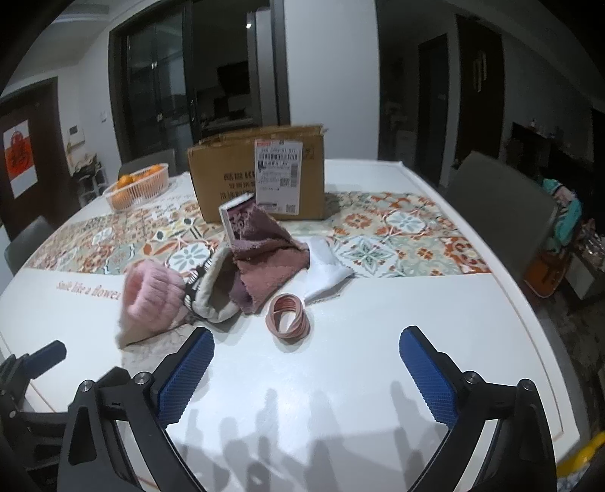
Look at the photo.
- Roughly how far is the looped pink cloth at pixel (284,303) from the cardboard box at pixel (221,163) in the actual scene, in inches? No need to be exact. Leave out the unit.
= 10
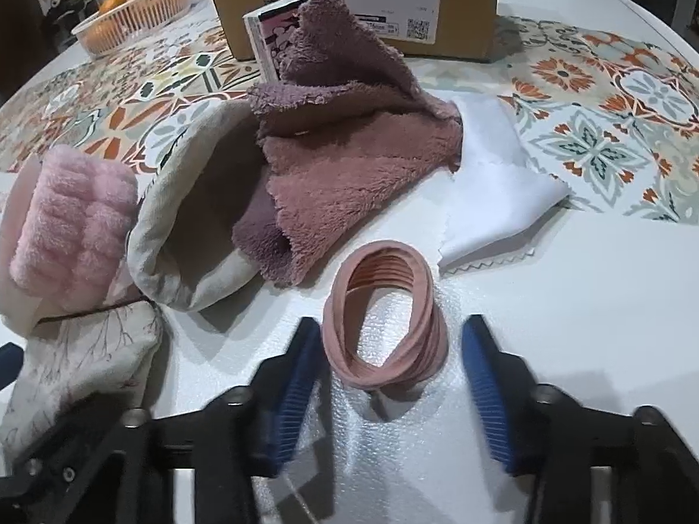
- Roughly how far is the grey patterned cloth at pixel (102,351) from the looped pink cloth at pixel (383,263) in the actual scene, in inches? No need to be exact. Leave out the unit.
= 5
